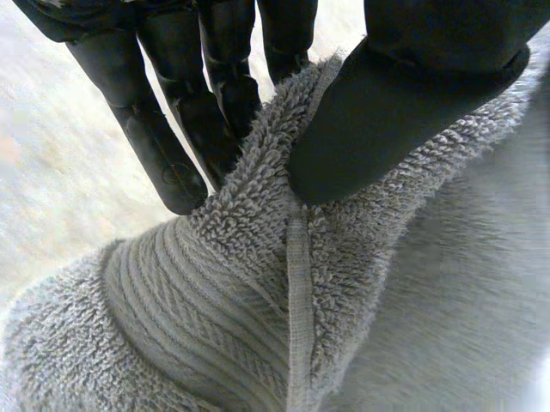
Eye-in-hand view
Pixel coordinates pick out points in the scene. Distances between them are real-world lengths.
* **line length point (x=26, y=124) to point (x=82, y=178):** 4.9 inches
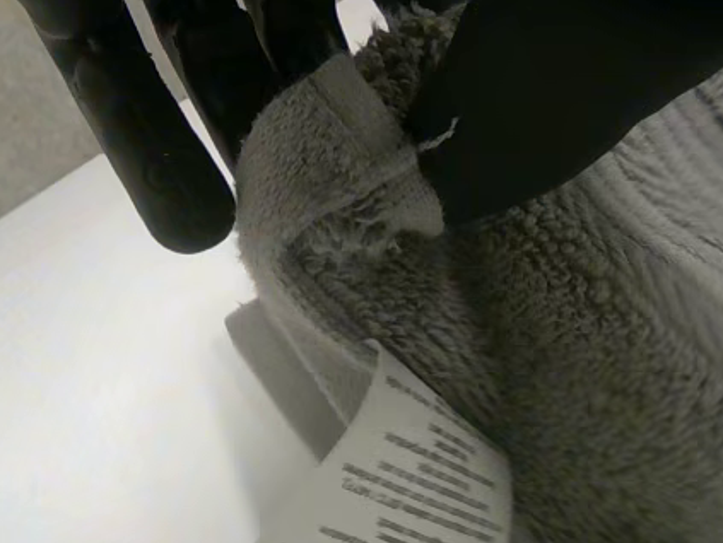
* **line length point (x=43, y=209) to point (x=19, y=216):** 1.2 inches
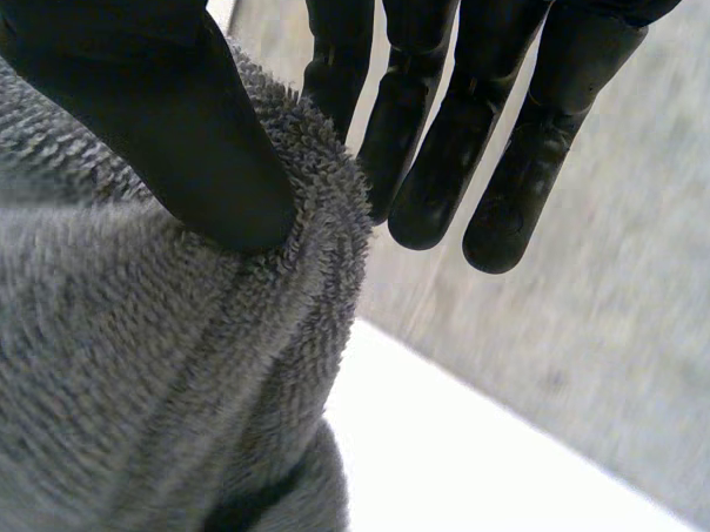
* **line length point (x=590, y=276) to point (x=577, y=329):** 2.7 inches
